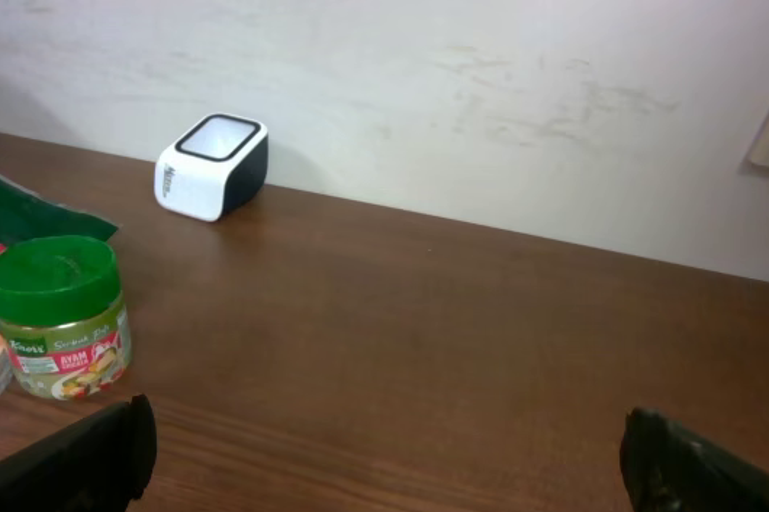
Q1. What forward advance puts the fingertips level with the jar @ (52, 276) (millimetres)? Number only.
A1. 165

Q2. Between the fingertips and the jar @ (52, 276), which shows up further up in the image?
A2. The jar @ (52, 276).

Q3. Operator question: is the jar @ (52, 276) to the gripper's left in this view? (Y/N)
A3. Y.

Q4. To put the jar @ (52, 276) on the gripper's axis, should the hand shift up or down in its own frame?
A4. down

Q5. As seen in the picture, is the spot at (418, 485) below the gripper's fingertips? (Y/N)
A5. Y.

